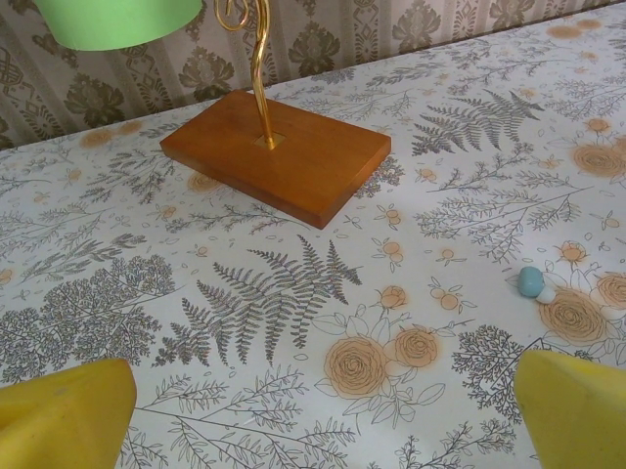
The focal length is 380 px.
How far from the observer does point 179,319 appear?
0.929ft

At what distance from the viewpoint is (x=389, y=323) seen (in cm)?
26.3

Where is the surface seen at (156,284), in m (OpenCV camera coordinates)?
(-0.128, 0.040, 0.306)

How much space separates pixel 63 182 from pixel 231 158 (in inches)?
7.65

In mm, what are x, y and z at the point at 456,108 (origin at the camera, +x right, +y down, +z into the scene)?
(154, -139, 417)

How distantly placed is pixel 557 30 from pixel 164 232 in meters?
0.561

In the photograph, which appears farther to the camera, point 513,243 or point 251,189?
point 251,189

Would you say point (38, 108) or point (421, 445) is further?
point (38, 108)

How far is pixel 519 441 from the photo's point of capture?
0.685 feet

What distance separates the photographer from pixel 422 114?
0.416 m

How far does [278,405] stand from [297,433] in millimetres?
20

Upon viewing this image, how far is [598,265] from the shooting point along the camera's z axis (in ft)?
0.898

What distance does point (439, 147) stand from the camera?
378mm

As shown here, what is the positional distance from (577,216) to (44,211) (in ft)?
1.610

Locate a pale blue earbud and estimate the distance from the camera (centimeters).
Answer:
[531,281], 25.6 centimeters

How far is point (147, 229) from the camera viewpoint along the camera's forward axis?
1.142 feet

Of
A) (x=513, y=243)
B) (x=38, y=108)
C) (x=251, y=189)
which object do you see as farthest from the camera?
(x=38, y=108)

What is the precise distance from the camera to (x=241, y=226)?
0.337 meters
